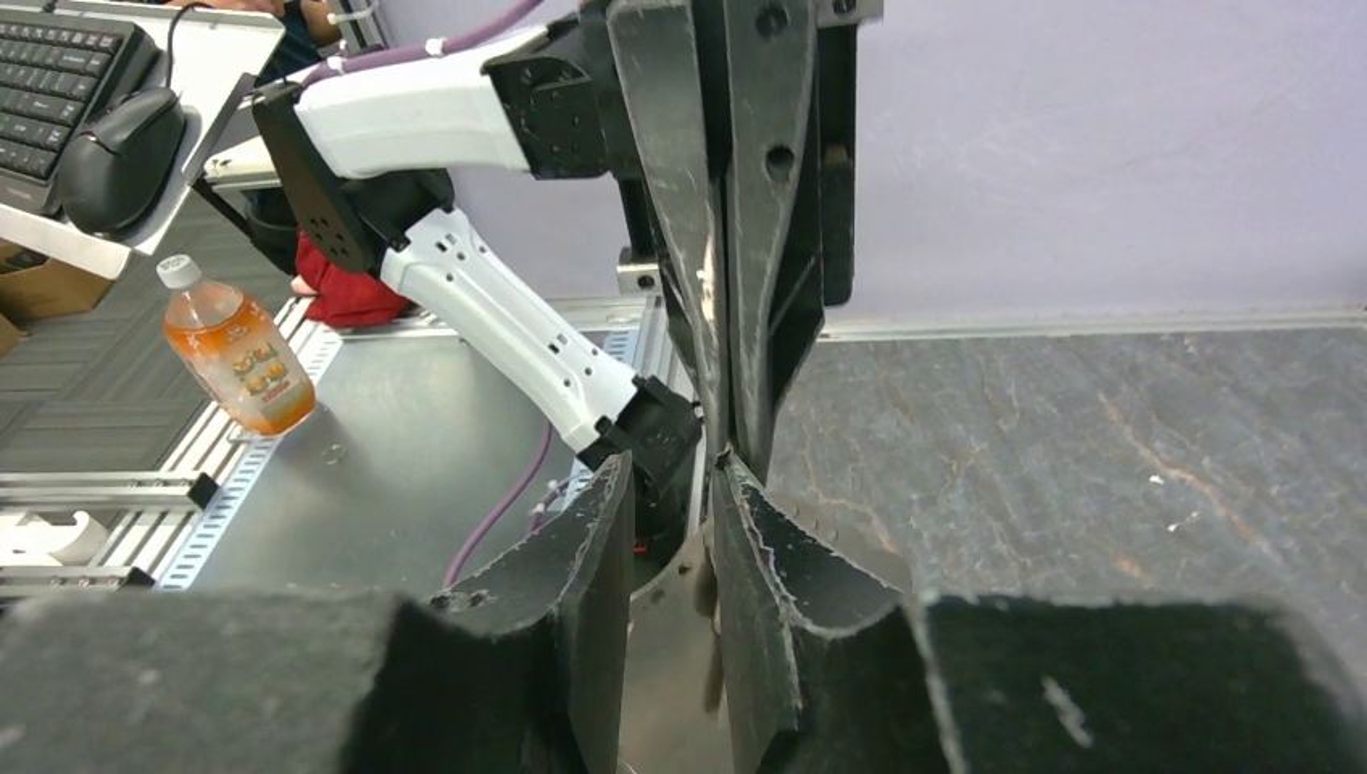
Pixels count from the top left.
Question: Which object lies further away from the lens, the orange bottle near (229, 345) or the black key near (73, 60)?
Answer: The orange bottle is further.

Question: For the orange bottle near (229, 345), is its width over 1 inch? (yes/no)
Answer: yes

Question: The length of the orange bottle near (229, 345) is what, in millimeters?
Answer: Roughly 198 millimeters.

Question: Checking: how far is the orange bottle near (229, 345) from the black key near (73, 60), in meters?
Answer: 0.263 meters

